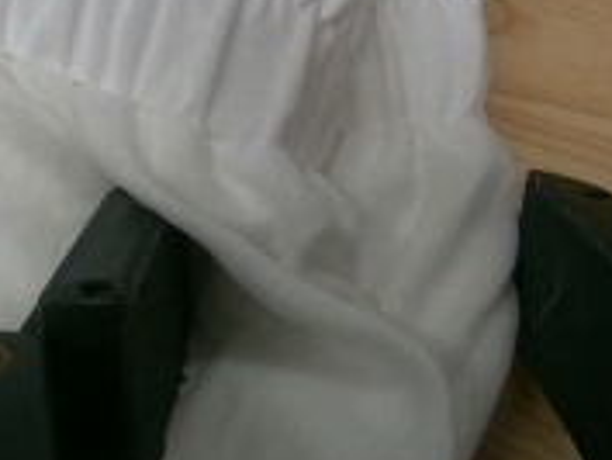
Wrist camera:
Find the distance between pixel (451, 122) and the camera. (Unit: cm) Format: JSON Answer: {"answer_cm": 10.8}
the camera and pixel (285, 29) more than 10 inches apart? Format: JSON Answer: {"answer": false}
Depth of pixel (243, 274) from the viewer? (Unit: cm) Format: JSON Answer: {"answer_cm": 8.9}
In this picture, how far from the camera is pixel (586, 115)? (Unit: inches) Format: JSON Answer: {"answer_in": 5.1}
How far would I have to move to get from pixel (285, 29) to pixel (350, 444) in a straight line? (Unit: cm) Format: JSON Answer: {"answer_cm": 6.3}
